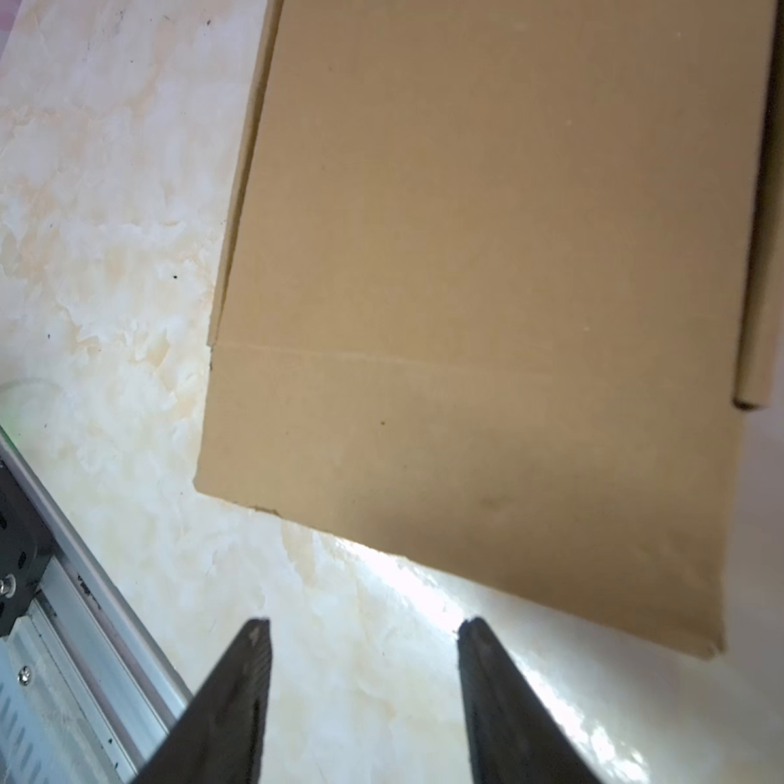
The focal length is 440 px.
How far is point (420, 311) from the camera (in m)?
0.121
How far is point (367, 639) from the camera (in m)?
0.173
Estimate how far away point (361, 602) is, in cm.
17.6
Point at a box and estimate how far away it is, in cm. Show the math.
Pixel: (501, 287)
Endpoints: (224, 245), (776, 333)
Apparent span = √((776 - 224)² + (333 - 245)²) = 559 px
Actual span ≈ 15.3 cm
Depth = focal length × actual span / apparent span = 440 × 15.3 / 559 = 12.0 cm
